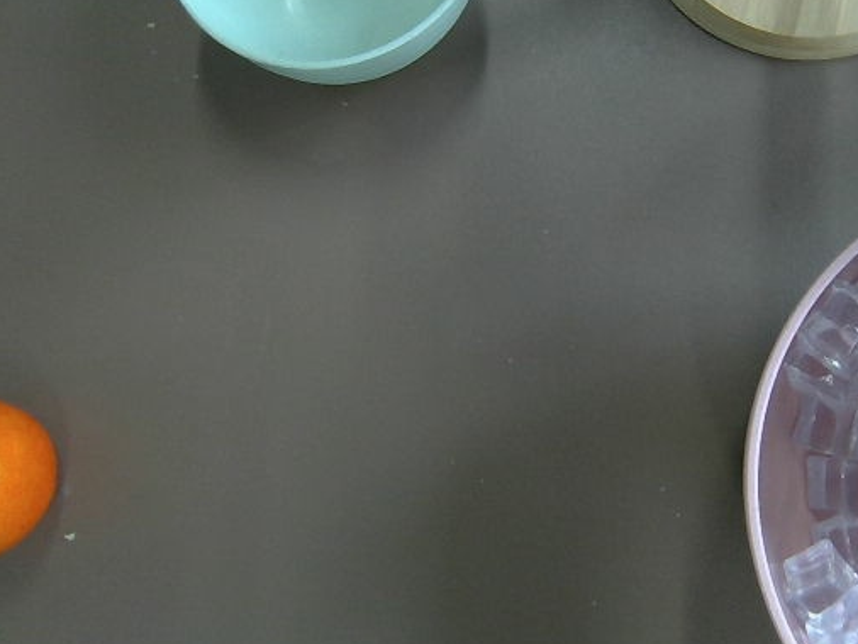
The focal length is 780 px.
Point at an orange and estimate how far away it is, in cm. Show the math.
Pixel: (11, 449)
Opposite edges: (12, 405), (12, 546)
Size in pixels = 546 - 405 = 141 px
Actual size ~ 5.8 cm
Distance = focal length * actual size / size in pixels = 780 * 5.8 / 141 = 32.1 cm
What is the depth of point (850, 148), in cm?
34.3
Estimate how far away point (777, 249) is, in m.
0.34
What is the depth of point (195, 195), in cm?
36.2
